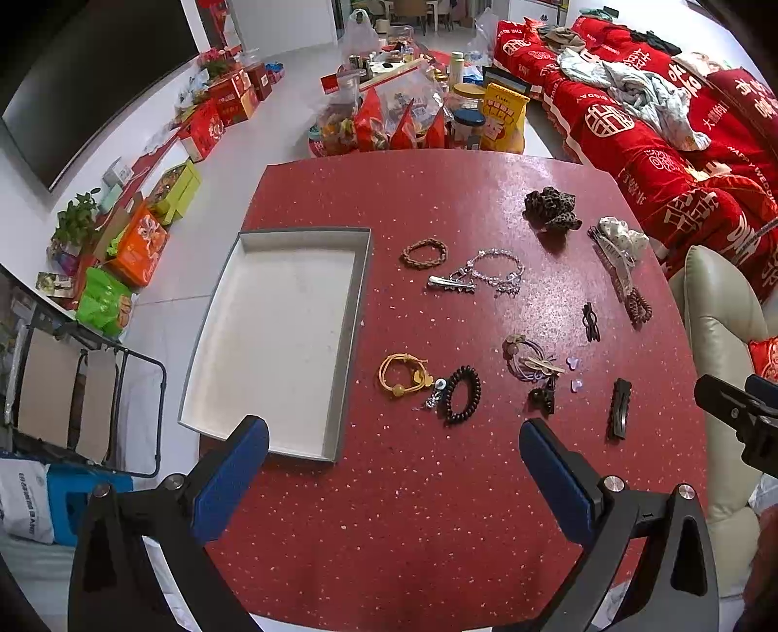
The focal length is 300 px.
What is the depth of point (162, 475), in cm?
78.8
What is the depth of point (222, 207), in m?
1.29
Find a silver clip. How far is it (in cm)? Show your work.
Position in the image: (436, 282)
Edge pixels: (428, 281), (475, 288)
Span in pixels = sqrt((475 - 428)**2 + (288 - 281)**2) = 48 px
True span ~ 6.2 cm
Distance from the camera = focal length * true span / span in pixels = 300 * 6.2 / 48 = 38.8 cm
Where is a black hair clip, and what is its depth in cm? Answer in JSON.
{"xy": [590, 319], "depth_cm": 34.8}
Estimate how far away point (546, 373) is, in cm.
32.1
